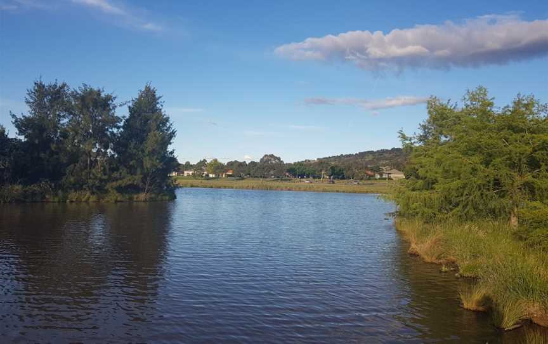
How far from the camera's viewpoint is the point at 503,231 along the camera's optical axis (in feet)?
68.7

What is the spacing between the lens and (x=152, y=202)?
64062 millimetres

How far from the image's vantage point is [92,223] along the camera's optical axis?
34969 mm

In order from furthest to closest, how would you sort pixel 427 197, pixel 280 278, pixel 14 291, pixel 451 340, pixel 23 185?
1. pixel 23 185
2. pixel 427 197
3. pixel 280 278
4. pixel 14 291
5. pixel 451 340

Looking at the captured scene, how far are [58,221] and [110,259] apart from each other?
55.2ft

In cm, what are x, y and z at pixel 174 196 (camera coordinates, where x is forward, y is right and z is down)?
(6994, -1615, 397)

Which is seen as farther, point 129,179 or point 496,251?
point 129,179

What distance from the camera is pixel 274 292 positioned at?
16828 mm

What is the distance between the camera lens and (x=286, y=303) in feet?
50.6

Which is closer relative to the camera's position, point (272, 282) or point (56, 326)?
point (56, 326)

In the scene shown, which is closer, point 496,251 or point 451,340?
point 451,340

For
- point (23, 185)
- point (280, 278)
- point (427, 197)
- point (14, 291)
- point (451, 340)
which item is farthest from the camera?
point (23, 185)

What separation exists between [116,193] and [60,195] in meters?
7.57

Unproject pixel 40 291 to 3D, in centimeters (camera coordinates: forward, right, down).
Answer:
(1584, -861, 438)

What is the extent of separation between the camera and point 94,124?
5931 centimetres

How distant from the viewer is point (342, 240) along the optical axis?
30234 mm

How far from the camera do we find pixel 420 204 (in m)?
28.5

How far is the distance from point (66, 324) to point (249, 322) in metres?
5.41

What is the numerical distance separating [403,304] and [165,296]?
28.6 ft

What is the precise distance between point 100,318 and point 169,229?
20.3 m

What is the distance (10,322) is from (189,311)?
17.1ft

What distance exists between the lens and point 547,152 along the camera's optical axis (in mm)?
20016

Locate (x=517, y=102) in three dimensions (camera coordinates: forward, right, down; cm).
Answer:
(2272, 1285, -367)
